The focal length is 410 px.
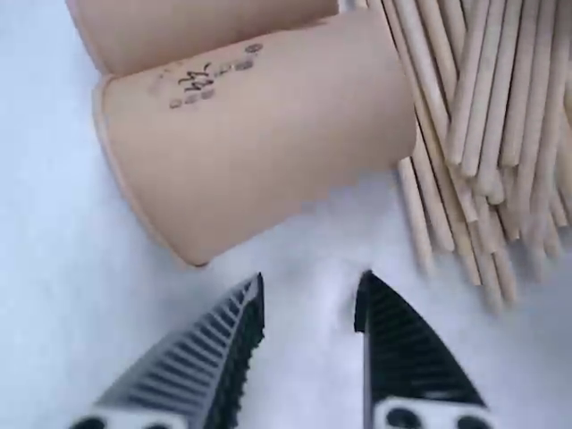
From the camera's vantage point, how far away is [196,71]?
0.361 feet

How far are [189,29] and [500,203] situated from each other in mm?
110

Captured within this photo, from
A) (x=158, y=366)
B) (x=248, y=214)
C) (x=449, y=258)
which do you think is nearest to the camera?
(x=158, y=366)

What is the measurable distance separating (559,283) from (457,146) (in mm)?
56

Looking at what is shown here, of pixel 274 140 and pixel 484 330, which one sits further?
pixel 484 330

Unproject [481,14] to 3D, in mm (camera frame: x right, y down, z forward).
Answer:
(67, -63, 133)

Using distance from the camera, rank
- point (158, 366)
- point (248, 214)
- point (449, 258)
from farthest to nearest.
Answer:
point (449, 258) → point (248, 214) → point (158, 366)

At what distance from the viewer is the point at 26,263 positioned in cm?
17.9

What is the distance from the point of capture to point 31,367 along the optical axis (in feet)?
0.569

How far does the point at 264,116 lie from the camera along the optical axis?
105 mm

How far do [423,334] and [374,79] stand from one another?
6.7 centimetres

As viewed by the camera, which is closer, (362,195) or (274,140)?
(274,140)

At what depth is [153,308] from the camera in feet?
0.536

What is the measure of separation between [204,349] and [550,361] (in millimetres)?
111

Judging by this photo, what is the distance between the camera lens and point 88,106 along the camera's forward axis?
0.181 m

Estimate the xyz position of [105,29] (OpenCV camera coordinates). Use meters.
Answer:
(-0.050, -0.053, 0.121)

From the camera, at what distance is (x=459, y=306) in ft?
0.451

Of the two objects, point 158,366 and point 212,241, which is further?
point 212,241

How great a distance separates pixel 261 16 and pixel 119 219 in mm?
100

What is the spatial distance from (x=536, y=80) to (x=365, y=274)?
7.9 centimetres

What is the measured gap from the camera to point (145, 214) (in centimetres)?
10.6

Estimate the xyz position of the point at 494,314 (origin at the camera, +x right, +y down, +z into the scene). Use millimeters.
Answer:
(72, 35, 135)

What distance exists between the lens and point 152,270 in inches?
6.51
